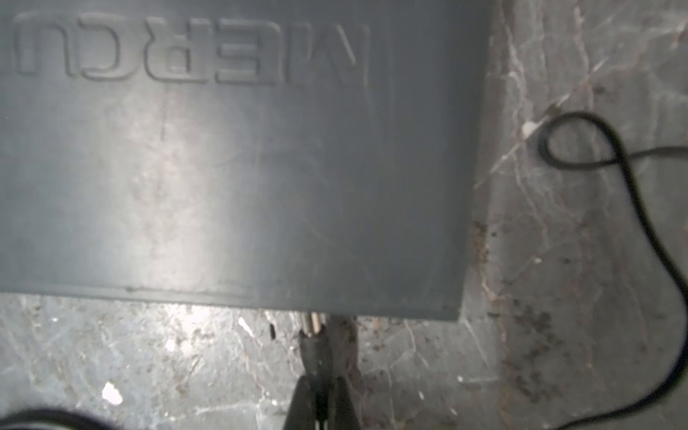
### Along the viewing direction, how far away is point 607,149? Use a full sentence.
Measured from the camera, point 607,149 is 9.1 centimeters away.

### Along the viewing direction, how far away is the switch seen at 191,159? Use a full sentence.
Measured from the camera, the switch seen at 191,159 is 7.2 centimeters away.

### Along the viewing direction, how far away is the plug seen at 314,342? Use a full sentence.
Measured from the camera, the plug seen at 314,342 is 8.3 centimeters away.

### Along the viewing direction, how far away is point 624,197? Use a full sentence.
Measured from the camera, point 624,197 is 9.3 centimeters away.

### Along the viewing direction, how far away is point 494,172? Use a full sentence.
Measured from the camera, point 494,172 is 9.1 centimeters away.

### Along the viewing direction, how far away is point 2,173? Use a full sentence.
Measured from the camera, point 2,173 is 7.0 centimeters away.

